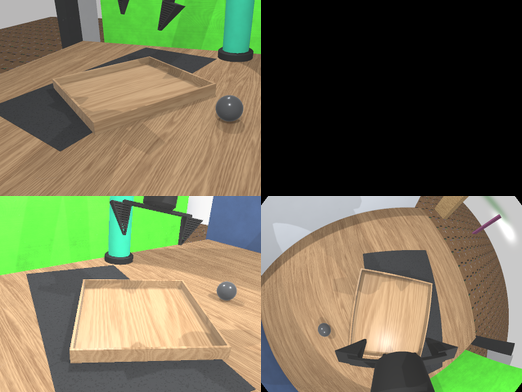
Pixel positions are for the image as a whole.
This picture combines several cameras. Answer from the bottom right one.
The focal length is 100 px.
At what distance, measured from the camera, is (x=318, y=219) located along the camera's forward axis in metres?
0.265

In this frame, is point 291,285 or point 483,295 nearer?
point 291,285

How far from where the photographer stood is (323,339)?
248mm

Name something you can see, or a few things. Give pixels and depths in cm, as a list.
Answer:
- ball [324, 330]: 22.0 cm
- tray [390, 313]: 29.6 cm

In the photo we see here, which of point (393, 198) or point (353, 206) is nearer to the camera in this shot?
point (353, 206)

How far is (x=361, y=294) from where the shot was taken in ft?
0.937

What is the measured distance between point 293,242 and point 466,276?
2.011 m

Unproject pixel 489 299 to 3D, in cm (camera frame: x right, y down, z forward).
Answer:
(219.4, 12.0, 142.0)

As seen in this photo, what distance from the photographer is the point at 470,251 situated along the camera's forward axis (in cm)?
140.9

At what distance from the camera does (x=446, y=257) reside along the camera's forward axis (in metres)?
0.370

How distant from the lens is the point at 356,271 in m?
0.292

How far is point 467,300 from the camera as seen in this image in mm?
373

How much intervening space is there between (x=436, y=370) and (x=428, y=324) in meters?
0.242

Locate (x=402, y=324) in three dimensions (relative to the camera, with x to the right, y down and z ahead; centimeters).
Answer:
(3.5, 9.6, 30.0)

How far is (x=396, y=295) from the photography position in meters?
0.306

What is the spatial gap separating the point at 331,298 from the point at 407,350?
0.996 feet

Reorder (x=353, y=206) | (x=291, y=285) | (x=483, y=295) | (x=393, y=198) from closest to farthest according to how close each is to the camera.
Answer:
(x=291, y=285), (x=353, y=206), (x=393, y=198), (x=483, y=295)

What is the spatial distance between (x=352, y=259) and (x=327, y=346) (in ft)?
1.005
